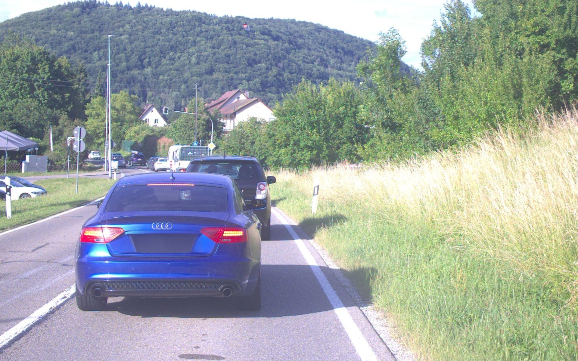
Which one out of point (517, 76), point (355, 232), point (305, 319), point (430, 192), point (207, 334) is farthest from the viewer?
point (517, 76)

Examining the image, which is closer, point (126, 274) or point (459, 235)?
point (126, 274)

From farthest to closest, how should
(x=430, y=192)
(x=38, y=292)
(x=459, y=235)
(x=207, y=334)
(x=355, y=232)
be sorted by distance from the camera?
(x=430, y=192) → (x=355, y=232) → (x=459, y=235) → (x=38, y=292) → (x=207, y=334)

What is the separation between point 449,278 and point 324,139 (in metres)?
55.6

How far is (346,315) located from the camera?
10237mm

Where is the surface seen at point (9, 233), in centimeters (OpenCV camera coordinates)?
(-566, 115, 2104)

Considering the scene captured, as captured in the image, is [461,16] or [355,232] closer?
[355,232]

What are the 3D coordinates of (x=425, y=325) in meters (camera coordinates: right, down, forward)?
(1.20, 1.28, 8.94)

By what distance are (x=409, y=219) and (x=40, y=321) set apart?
1272cm

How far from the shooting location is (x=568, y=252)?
1072 cm

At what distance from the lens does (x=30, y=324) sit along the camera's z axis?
9484 mm

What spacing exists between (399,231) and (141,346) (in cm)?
1023

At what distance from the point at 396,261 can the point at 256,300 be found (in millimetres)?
3949

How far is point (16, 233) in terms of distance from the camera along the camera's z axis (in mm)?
20880

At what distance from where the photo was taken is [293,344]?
8.64 metres

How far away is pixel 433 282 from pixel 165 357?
13.3 ft

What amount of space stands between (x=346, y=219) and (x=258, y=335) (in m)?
12.9

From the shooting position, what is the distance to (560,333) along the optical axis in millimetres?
8002

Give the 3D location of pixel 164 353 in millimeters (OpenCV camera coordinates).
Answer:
(-968, 1392, 8152)

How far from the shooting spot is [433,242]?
16859mm

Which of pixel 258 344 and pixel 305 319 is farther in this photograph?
pixel 305 319

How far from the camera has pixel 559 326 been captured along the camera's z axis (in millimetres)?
8187

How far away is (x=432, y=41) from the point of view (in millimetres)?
41756
